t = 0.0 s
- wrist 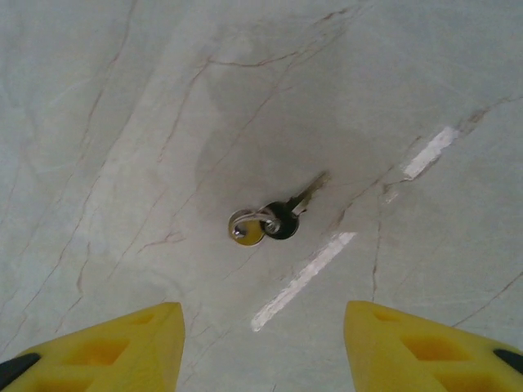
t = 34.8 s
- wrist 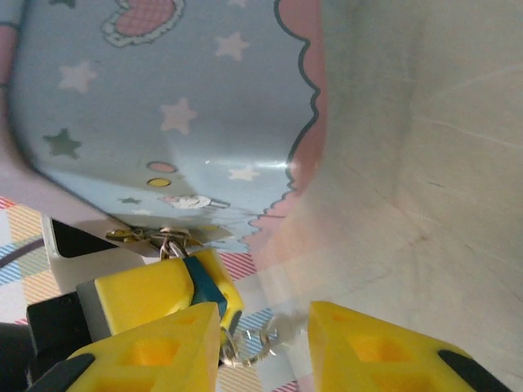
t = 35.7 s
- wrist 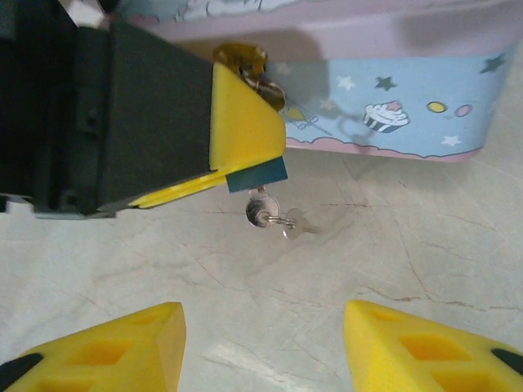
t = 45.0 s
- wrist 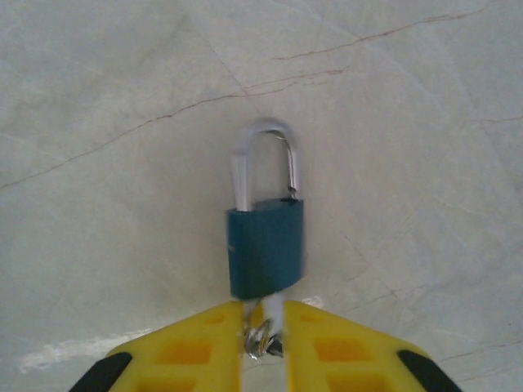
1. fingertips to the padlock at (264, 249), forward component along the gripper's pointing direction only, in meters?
0.008 m
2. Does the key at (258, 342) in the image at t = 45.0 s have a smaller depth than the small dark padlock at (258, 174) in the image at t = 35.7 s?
Yes
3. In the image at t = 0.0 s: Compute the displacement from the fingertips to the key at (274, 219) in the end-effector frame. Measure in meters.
Right: 0.004 m, up: 0.015 m, forward: 0.031 m
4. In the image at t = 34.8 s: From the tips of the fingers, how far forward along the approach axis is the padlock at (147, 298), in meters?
0.021 m
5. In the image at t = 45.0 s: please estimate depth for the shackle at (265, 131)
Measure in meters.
0.095 m
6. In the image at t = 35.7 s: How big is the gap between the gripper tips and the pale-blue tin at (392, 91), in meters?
0.089 m
